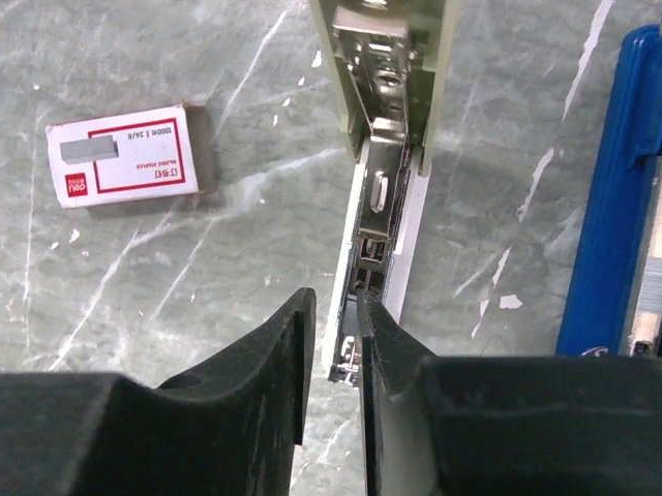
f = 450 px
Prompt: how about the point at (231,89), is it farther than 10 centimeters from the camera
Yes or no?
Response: yes

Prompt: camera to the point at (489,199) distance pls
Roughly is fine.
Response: ~18 centimeters

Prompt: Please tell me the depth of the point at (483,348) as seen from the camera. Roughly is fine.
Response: ~19 centimeters

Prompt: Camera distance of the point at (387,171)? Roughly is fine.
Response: ~14 centimeters

